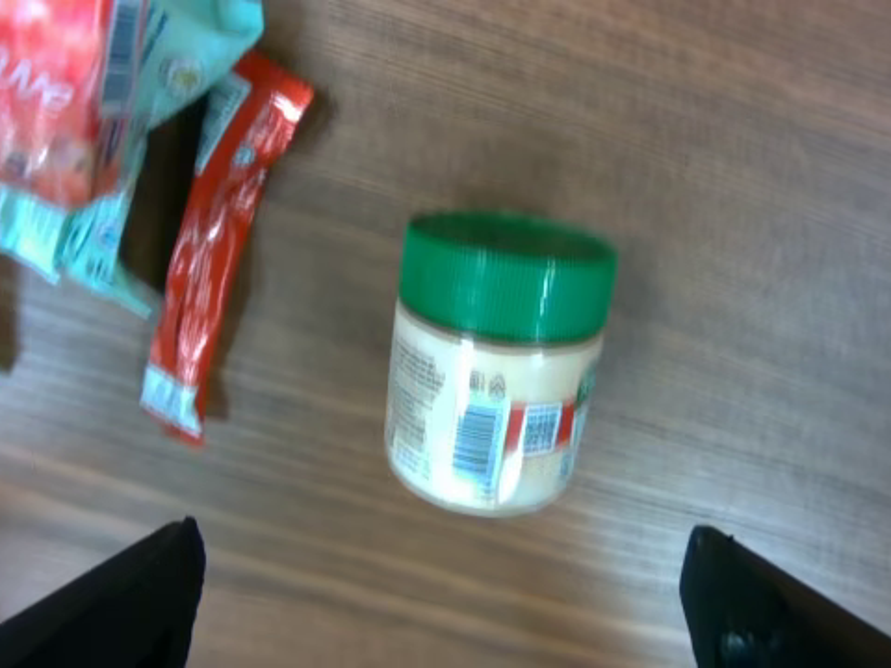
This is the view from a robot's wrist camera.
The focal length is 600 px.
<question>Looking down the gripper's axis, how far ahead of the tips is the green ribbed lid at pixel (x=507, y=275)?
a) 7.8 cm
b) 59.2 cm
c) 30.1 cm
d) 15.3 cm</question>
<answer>a</answer>
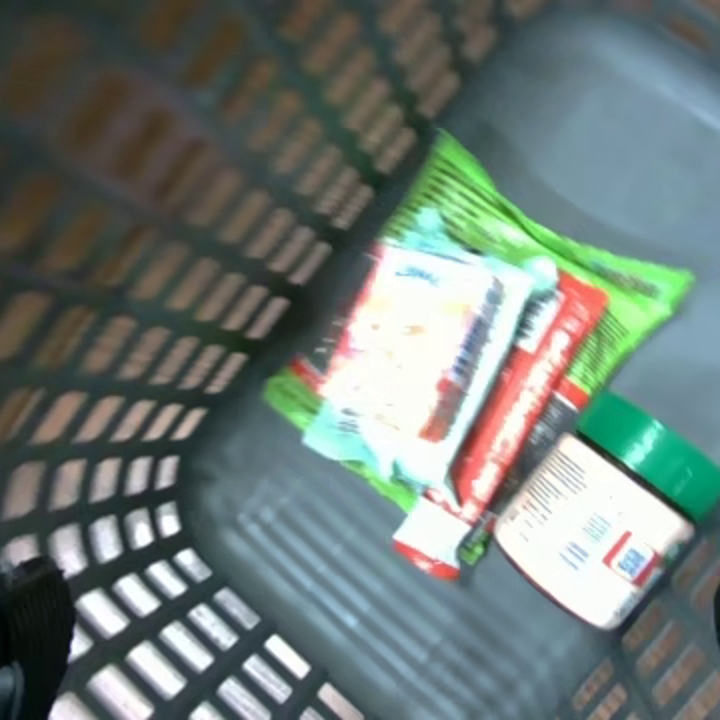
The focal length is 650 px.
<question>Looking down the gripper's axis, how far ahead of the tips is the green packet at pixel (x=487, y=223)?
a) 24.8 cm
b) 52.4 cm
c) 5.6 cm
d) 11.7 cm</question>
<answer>a</answer>
